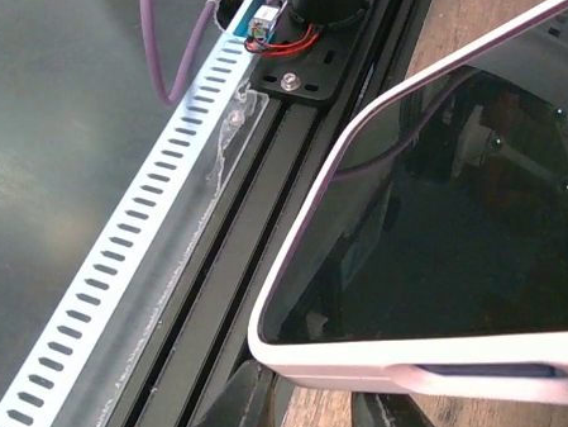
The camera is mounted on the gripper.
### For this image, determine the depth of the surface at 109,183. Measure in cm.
The depth is 37.4 cm.

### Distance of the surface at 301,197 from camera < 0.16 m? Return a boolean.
false

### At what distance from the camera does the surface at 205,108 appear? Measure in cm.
Somewhere near 39.6 cm.

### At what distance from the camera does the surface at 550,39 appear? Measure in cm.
It's 9.2 cm away.

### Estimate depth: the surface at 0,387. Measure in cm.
About 31.0 cm.

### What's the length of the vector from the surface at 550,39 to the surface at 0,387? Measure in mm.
Roughly 344 mm in a straight line.

